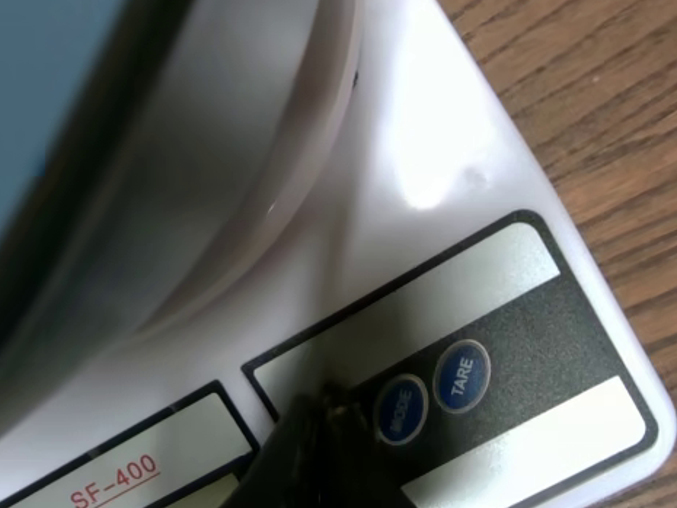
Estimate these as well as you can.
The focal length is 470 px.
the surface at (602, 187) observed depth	0.112 m
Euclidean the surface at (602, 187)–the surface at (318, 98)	0.070 m
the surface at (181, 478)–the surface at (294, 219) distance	0.062 m
